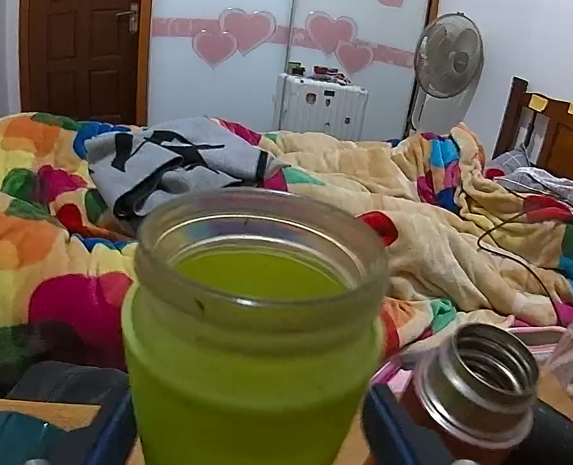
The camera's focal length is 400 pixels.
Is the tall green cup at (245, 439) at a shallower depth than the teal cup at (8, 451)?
yep
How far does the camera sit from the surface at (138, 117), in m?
~1.909 m
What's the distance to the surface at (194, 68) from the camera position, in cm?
~189.8 cm
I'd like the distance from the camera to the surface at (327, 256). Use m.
~0.089 m
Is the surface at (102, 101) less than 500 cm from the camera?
yep
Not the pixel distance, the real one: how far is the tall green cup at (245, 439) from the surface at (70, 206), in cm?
~71.9 cm
